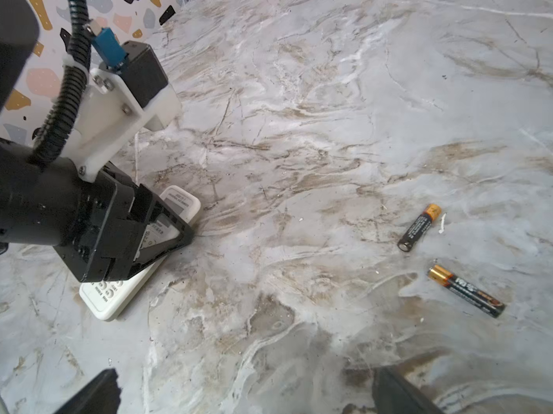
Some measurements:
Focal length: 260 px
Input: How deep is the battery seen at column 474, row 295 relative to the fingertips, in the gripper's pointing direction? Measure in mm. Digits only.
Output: 72
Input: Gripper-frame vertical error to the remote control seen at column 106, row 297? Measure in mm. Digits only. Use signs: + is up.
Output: -64
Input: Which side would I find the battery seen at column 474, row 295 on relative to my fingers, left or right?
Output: right
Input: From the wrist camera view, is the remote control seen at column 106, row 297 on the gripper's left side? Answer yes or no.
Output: yes
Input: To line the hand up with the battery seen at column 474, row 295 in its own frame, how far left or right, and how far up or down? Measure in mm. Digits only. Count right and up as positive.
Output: [149, -24]
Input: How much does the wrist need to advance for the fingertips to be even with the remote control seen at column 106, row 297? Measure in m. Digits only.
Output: 0.122
